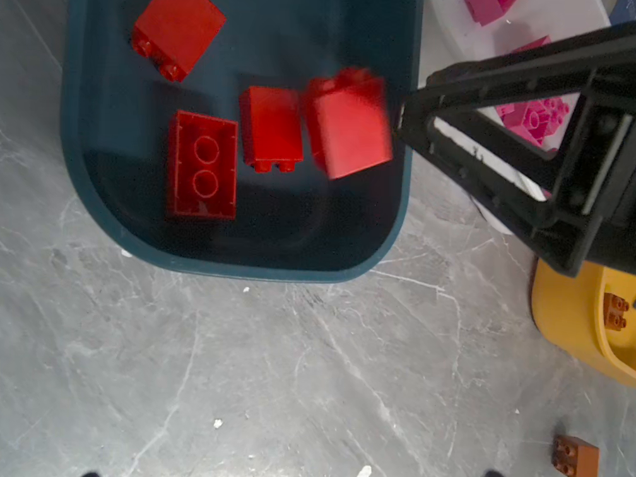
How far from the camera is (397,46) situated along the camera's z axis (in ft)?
0.776

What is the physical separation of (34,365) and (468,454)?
31.8cm

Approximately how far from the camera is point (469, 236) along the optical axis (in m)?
0.353

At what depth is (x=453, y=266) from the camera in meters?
0.342

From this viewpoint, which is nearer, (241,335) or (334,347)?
(241,335)

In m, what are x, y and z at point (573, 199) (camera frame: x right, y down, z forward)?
(0.081, -0.011, 0.138)

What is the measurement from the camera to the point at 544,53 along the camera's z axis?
143 mm

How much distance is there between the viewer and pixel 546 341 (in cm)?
40.8

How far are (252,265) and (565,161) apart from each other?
4.72 inches

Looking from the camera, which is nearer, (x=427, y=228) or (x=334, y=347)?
(x=334, y=347)

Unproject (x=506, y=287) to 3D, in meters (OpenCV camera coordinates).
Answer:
(0.165, 0.041, 0.376)

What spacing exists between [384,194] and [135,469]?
0.615ft

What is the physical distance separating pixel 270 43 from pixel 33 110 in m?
0.131

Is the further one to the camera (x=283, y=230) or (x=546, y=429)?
(x=546, y=429)

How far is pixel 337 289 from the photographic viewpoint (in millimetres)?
283

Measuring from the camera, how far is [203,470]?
230 millimetres

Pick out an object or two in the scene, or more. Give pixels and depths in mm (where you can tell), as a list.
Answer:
- red brick [348, 125]: 205 mm
- brown brick [616, 311]

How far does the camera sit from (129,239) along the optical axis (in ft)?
0.496
